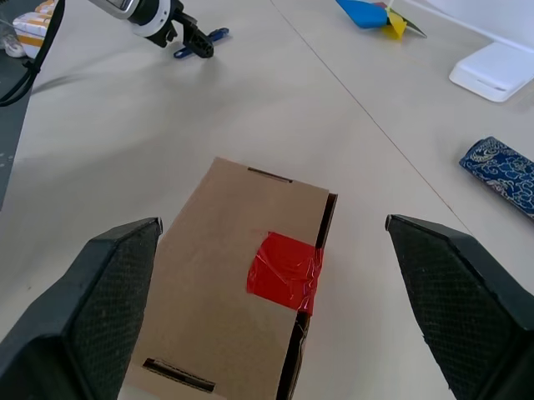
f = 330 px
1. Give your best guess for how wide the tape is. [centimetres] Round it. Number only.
4
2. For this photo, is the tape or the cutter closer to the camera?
tape
